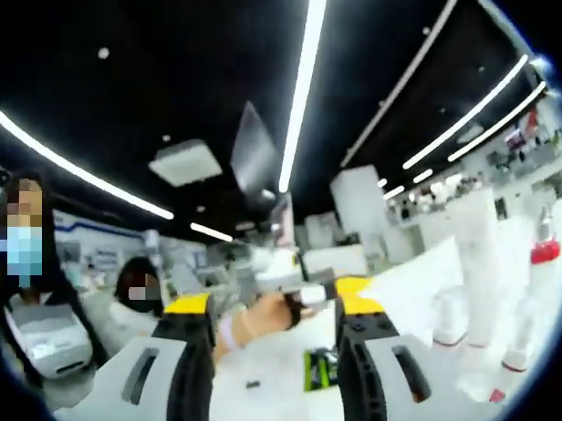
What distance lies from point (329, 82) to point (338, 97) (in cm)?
37.6

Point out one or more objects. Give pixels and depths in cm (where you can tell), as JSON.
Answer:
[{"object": "short bottle", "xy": [450, 318]}, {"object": "tall white tube", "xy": [475, 267]}, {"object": "red-capped bottle", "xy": [540, 288]}, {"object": "green sachet", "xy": [320, 367], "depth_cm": 20.9}]

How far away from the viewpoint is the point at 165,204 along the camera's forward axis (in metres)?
4.10

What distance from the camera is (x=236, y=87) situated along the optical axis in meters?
1.94

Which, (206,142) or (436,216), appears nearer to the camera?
(436,216)

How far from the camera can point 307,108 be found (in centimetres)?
258.5

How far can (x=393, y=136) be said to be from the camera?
3538 millimetres

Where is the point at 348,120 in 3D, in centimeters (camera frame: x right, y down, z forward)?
(118.2, -157.8, 300.8)

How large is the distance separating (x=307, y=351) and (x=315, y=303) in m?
0.11

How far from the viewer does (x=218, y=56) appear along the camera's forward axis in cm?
144.4

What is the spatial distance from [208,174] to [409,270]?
3307 mm

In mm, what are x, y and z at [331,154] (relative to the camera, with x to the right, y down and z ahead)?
(1112, -1231, 4038)

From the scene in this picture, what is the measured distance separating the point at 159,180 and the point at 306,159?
9.955 feet

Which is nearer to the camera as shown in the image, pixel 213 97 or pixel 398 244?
pixel 213 97

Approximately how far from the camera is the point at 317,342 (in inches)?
11.89

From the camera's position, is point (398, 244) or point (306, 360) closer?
point (306, 360)

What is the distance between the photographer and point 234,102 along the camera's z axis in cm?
214.6

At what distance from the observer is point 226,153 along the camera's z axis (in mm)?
3114
